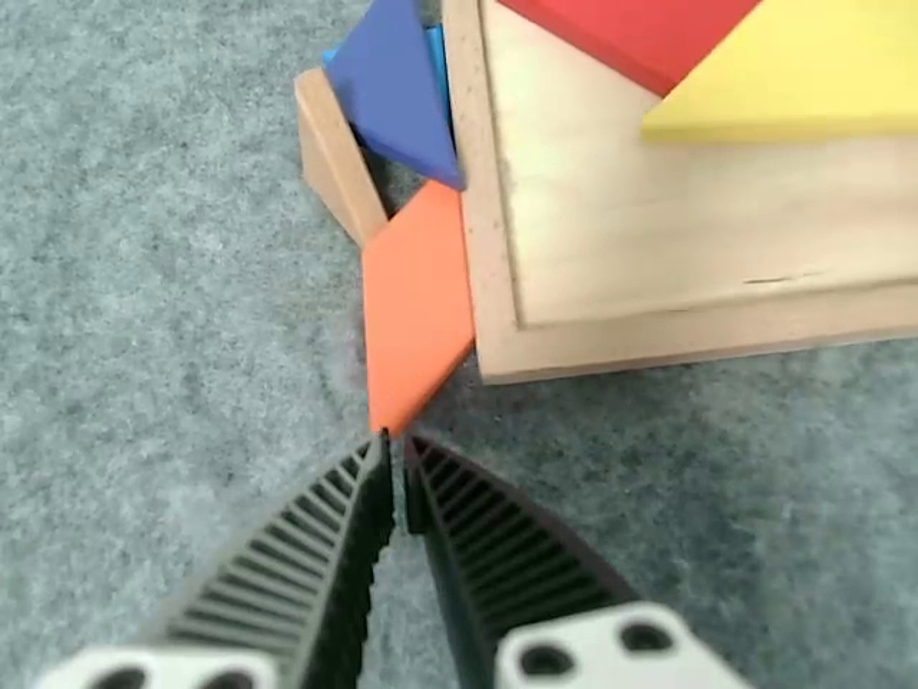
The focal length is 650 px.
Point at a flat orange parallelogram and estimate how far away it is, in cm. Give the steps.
Position in the image: (416, 309)
Opposite edges: (414, 196), (422, 407)
Size in pixels = sqrt((422 - 414)**2 + (407 - 196)**2) = 211 px
Real size ~ 4.7 cm
Distance from the camera = focal length * real size / size in pixels = 650 * 4.7 / 211 = 14.5 cm
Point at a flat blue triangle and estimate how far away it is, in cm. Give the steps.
Position in the image: (392, 92)
Opposite edges: (345, 114), (438, 90)
Size in pixels = sqrt((438 - 345)**2 + (114 - 90)**2) = 96 px
Real size ~ 2.2 cm
Distance from the camera = focal length * real size / size in pixels = 650 * 2.2 / 96 = 14.9 cm
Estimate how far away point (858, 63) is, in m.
0.14
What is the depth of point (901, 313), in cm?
12.9
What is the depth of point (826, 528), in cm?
12.8
